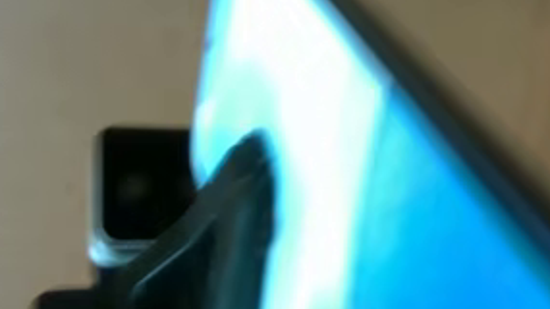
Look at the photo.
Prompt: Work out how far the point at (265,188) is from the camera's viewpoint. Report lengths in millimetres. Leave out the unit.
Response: 122

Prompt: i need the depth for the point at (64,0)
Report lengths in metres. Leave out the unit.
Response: 0.487

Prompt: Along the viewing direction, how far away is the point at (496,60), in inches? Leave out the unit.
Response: 23.7

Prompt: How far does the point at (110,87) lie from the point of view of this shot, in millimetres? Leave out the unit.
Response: 560

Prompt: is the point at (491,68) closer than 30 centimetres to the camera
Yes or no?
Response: No

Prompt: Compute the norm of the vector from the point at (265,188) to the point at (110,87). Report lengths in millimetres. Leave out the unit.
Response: 462

